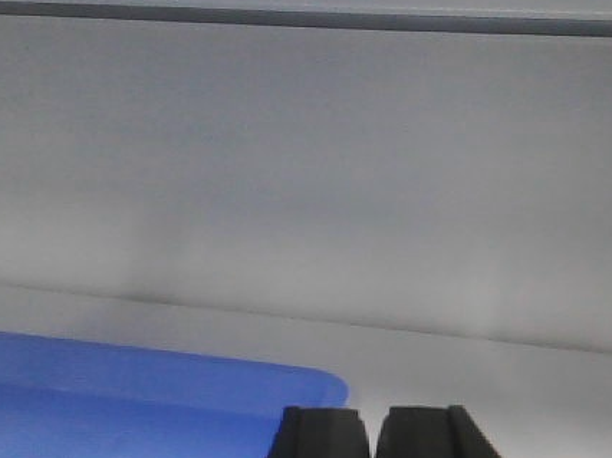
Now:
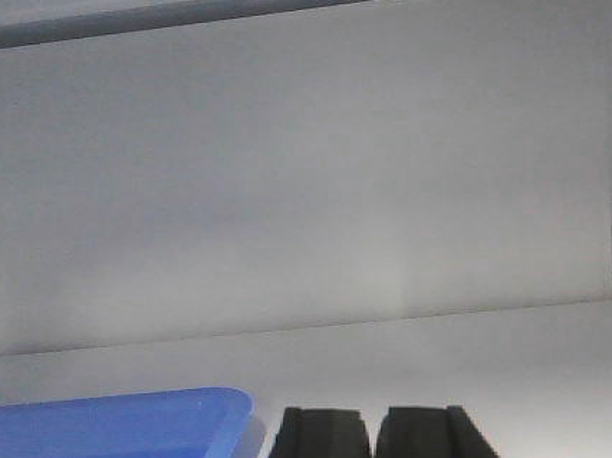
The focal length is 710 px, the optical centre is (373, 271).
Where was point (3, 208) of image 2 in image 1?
[141, 165]
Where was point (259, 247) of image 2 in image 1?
[364, 246]
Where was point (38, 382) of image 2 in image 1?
[142, 330]
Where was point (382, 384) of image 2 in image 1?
[463, 399]
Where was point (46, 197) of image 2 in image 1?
[181, 162]
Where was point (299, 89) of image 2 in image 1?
[434, 105]
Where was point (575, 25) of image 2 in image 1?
out of view
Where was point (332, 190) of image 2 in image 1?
[445, 205]
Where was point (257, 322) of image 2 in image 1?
[348, 315]
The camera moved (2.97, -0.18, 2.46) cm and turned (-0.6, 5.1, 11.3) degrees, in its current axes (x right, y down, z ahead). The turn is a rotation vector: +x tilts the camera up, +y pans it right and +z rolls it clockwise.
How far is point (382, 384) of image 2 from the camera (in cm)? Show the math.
Match in image 1: (463, 399)
Lens distortion: small
With the camera's turn undone = (463, 399) rotated by (0.6, -5.1, -11.3) degrees = (422, 377)
Parallax in x = 422 - 382 = 40 px
Pixels from centre = 422 - 373 = 49 px
Depth = (focal length * move right - pixels from centre * move ahead) / parallax = (710 * 2.97 - 49 * 2.46) / 40 = (2108.7 - 120.54) / 40 = 1988.16 / 40 = 49.7 cm
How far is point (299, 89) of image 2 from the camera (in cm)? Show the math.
Match in image 1: (434, 105)
Lens distortion: small
With the camera's turn undone = (434, 105) rotated by (0.6, -5.1, -11.3) degrees = (337, 95)
Parallax in x = 337 - 299 = 38 px
Pixels from centre = 337 - 373 = -36 px
Depth = (focal length * move right - pixels from centre * move ahead) / parallax = (710 * 2.97 - (-36) * 2.46) / 38 = (2108.7 - (-88.56)) / 38 = 2197.26 / 38 = 57.8 cm
